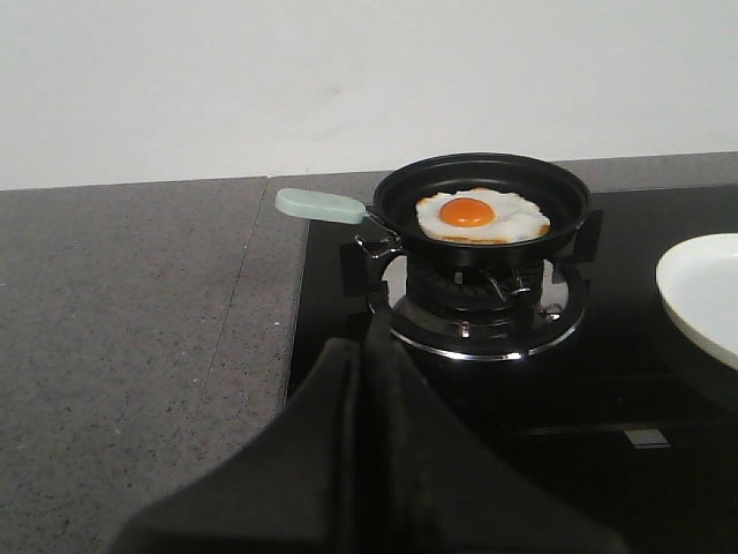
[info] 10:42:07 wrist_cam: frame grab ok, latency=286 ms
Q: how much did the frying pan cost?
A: can't tell from the photo
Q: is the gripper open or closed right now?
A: it looks closed, though the fingers are dark and blurry.
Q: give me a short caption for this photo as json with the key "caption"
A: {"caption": "a fried egg in a black pan on a stove burner"}
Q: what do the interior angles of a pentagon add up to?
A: they add up to 540 degrees.
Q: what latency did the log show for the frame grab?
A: the log showed a latency of 286 ms.
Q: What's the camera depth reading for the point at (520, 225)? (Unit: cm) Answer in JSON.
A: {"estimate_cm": 42.0}
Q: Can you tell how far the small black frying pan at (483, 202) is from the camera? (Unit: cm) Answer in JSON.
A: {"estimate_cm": 45.4}
